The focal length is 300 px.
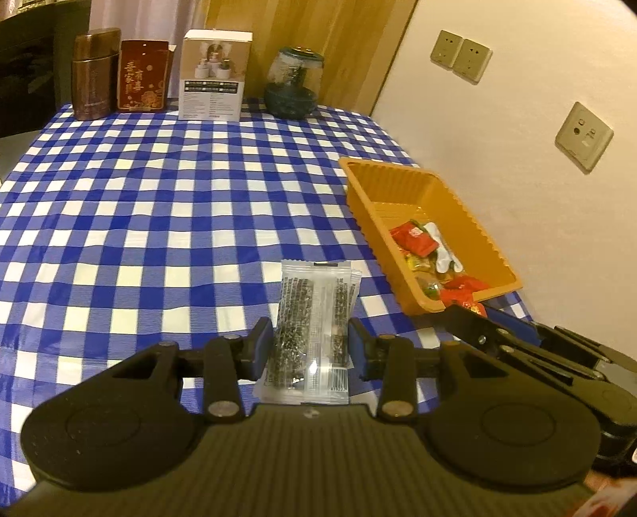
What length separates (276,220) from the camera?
404 mm

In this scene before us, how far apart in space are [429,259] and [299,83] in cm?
47.2

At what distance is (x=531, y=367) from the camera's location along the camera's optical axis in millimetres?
92

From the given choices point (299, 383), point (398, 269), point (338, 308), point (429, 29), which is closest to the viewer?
point (299, 383)

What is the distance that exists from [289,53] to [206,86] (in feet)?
0.627

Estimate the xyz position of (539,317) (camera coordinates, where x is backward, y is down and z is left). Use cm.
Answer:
(-39.4, 11.6, -40.0)

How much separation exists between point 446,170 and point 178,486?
681mm

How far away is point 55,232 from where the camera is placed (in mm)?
277

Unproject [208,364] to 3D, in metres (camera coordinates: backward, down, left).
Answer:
(-0.079, 0.033, 0.030)

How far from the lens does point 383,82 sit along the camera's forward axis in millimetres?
752

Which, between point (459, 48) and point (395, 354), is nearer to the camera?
point (395, 354)

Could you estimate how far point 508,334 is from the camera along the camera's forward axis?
132 mm

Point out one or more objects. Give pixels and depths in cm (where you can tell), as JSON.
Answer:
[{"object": "red box", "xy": [141, 76], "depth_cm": 46.3}, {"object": "white box", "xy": [213, 76], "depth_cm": 49.2}, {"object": "brown tin", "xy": [94, 74], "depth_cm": 40.3}, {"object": "checked cloth", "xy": [159, 207], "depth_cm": 36.4}, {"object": "glass jar", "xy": [295, 84]}]

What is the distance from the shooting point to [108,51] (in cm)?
39.3

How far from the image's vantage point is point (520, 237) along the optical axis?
433mm

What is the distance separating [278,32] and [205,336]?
0.676 m

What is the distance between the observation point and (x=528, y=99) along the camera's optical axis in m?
0.371

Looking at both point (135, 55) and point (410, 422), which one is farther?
point (135, 55)
